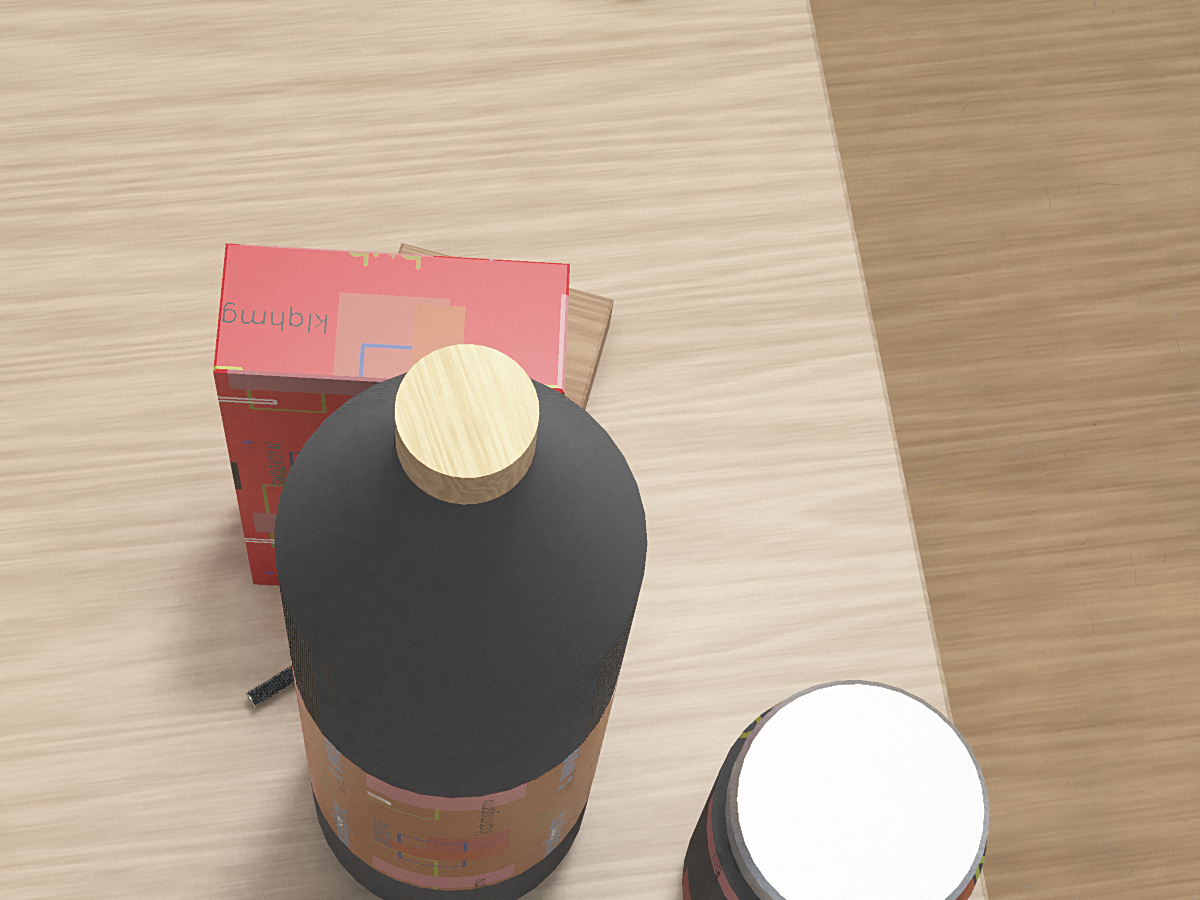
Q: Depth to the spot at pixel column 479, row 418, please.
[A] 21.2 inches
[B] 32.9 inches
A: A
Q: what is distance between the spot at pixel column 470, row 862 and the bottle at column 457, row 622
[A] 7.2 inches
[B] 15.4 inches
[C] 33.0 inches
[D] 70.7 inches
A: A
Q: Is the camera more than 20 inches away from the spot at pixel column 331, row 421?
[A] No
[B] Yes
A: B
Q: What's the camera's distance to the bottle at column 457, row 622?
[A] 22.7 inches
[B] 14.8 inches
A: A
